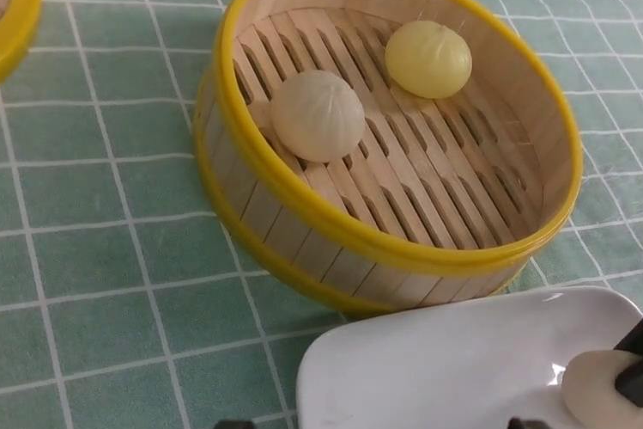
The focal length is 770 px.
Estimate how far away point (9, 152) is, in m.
0.399
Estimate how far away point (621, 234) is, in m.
0.547
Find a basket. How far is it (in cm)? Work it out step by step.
Pixel: (346, 235)
Edges: (212, 57), (557, 230)
Apparent size = sqrt((557 - 212)**2 + (230 - 57)**2) = 386 px
True size ~ 20.4 cm
Depth = focal length * true size / apparent size = 770 * 20.4 / 386 = 40.7 cm
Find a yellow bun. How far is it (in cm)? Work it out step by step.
Pixel: (427, 57)
Edges: (386, 45), (469, 73)
Apparent size = sqrt((469 - 386)**2 + (73 - 45)**2) = 88 px
True size ~ 5.5 cm
Depth = focal length * true size / apparent size = 770 * 5.5 / 88 = 48.1 cm
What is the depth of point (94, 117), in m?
0.431
